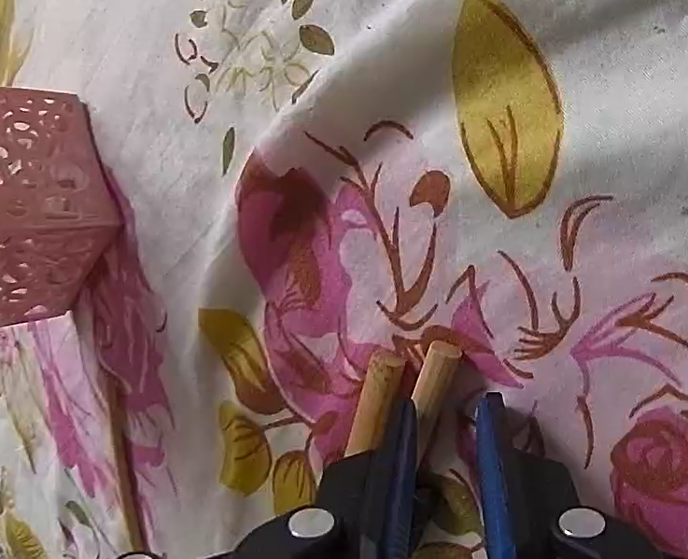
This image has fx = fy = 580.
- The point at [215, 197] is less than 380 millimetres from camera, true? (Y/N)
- Y
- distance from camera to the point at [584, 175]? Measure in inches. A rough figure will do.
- 4 inches
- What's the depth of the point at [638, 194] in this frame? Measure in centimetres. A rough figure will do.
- 10 centimetres
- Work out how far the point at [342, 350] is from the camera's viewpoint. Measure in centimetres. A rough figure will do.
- 15 centimetres
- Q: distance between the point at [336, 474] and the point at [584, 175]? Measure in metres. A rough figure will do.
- 0.07 metres
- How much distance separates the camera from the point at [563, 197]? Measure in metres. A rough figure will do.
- 0.11 metres
